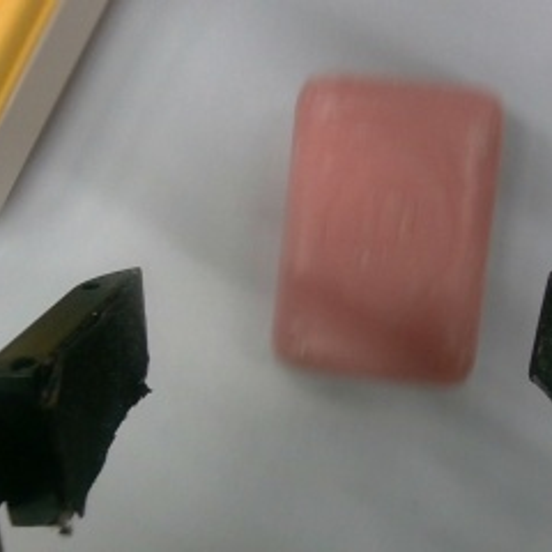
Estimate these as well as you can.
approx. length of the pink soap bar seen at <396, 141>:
7.2cm
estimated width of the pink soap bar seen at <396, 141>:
5.1cm
